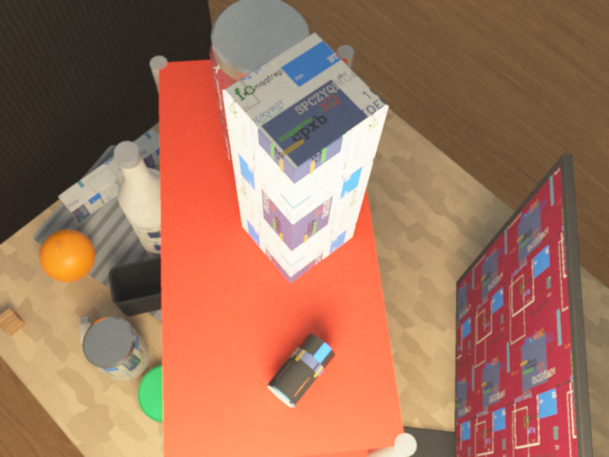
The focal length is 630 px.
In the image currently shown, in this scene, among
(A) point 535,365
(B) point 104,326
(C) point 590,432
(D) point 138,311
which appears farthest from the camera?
(D) point 138,311

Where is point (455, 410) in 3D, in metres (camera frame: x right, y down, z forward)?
(0.201, 0.242, 0.839)

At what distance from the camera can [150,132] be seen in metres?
1.082

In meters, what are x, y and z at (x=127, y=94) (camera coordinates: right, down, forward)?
(-0.414, -0.312, 1.473)

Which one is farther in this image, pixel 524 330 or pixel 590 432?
pixel 524 330

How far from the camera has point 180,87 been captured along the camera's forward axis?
57.8cm

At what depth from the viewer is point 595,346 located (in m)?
1.012

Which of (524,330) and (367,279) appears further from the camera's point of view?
(524,330)

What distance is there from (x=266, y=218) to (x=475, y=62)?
2.032 meters

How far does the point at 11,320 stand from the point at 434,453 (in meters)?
0.670

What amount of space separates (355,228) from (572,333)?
0.193 metres

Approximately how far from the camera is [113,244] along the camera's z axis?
3.444ft

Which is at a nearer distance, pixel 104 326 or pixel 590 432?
pixel 590 432

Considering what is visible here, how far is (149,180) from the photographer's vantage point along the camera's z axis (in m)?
0.838

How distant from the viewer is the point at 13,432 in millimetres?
1739

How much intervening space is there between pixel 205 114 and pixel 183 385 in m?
0.239

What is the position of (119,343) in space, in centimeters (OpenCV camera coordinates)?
(-25.7, 16.1, 87.8)

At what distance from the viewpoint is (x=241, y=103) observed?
344 millimetres

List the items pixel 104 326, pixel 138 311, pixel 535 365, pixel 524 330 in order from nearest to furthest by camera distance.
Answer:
pixel 535 365, pixel 524 330, pixel 104 326, pixel 138 311

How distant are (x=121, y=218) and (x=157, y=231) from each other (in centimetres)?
17.6

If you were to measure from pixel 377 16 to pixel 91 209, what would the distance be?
1617 mm

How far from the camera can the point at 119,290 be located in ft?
3.276

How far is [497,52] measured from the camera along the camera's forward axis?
229.5 centimetres
